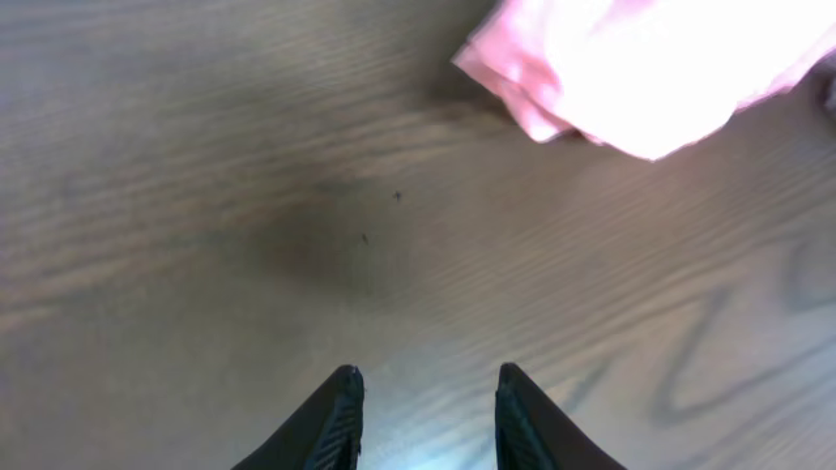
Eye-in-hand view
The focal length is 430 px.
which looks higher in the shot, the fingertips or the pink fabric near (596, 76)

In the shot, the pink fabric near (596, 76) appears higher than the fingertips.

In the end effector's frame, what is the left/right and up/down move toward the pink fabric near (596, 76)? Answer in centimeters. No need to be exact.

You'd move 9 cm right and 5 cm up.

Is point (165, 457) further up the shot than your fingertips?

No.

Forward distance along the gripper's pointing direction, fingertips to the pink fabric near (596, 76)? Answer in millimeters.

Around 171 mm to go.

